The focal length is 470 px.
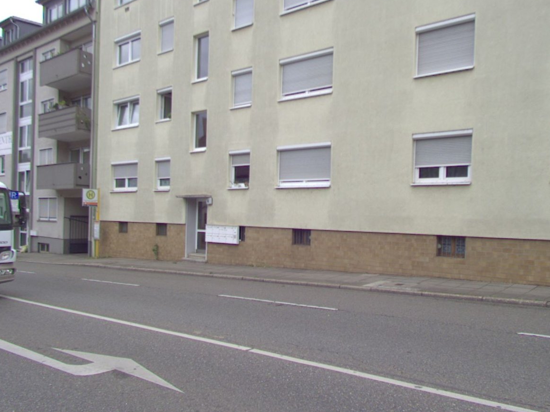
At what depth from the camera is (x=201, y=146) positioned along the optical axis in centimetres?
2047

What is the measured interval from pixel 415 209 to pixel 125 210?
14058 mm

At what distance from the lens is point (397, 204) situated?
13346 mm

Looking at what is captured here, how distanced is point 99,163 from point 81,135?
2.23m

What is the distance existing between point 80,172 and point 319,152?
13.9m

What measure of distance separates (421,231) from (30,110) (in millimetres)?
26765

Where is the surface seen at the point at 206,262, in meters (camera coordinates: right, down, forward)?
(-2.64, 2.13, 18.35)

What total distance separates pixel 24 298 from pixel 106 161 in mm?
14426

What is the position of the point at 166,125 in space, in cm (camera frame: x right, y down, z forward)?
(-461, -333, 2026)

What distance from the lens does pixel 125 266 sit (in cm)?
1909

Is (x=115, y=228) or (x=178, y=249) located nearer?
(x=178, y=249)

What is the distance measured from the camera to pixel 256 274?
1501 centimetres

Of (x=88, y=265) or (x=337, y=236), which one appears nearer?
(x=337, y=236)

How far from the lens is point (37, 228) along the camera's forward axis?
91.4 feet

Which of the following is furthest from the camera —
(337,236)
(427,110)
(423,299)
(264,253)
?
(264,253)

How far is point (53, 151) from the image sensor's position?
26772 millimetres

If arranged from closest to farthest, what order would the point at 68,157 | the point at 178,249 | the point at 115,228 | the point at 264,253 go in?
1. the point at 264,253
2. the point at 178,249
3. the point at 115,228
4. the point at 68,157

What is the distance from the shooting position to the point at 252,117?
670 inches

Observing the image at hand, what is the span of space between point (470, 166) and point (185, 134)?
37.3 feet

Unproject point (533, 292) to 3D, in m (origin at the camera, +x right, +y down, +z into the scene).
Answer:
(5.56, 1.81, 10.12)

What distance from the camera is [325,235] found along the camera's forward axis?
14.9 meters

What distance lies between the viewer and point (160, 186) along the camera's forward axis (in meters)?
20.9
